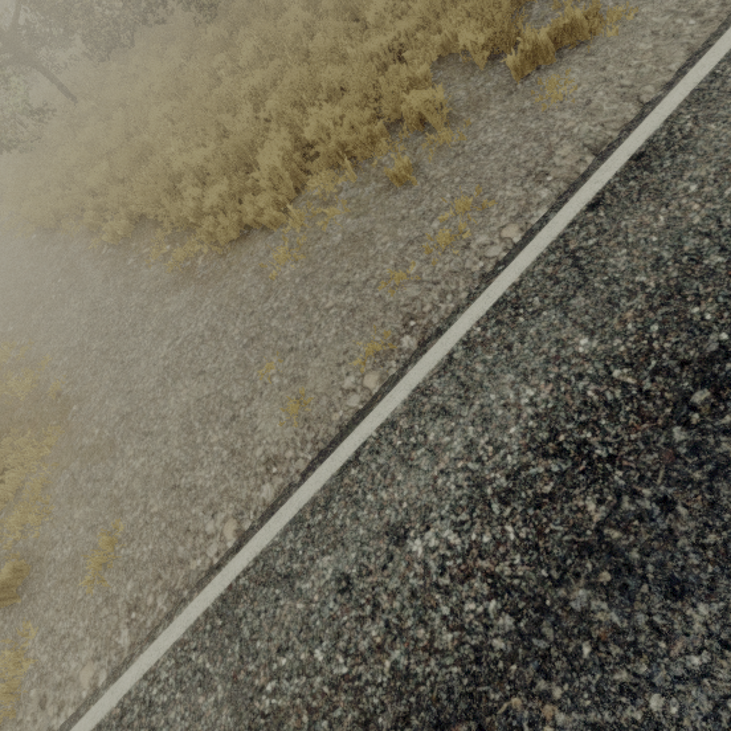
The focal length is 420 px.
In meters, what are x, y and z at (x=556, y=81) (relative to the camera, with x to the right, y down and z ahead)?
(2.12, -3.15, 4.56)

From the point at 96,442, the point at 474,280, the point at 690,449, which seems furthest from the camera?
the point at 96,442

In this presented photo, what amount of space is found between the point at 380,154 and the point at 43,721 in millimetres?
7177

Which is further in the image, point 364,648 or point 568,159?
point 568,159

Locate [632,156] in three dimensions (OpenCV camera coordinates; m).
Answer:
(2.34, -1.83, 3.63)

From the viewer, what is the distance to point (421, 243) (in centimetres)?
459

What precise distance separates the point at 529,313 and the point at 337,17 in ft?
26.1

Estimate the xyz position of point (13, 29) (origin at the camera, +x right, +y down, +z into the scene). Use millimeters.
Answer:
(-10764, -10305, 12730)

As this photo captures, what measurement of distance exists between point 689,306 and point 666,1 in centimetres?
395

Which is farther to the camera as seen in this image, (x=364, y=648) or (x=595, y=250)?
(x=595, y=250)

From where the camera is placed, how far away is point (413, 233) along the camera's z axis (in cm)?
470

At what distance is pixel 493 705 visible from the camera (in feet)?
8.18

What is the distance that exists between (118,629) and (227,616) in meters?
1.56

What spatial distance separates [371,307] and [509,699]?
3347 mm

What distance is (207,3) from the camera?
10222mm

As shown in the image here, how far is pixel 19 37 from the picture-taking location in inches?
538

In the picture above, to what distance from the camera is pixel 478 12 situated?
17.6 feet

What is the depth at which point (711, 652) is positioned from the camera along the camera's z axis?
216cm

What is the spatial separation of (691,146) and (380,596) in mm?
4300

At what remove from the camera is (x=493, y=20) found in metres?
5.40

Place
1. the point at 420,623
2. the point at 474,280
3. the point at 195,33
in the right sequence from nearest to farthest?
1. the point at 420,623
2. the point at 474,280
3. the point at 195,33

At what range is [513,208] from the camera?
4.20m

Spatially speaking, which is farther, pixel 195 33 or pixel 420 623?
pixel 195 33
